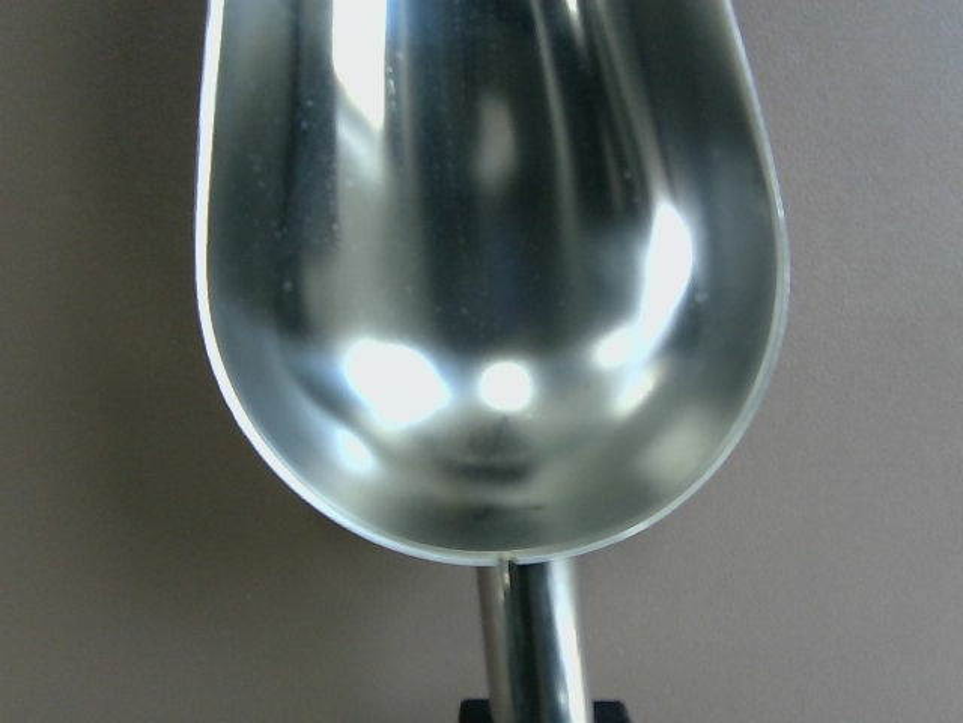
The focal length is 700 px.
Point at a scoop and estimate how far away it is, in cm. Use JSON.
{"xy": [492, 262], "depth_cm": 14.3}
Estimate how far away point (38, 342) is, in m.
0.152
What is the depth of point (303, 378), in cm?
13.1
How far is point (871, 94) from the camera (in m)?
0.153
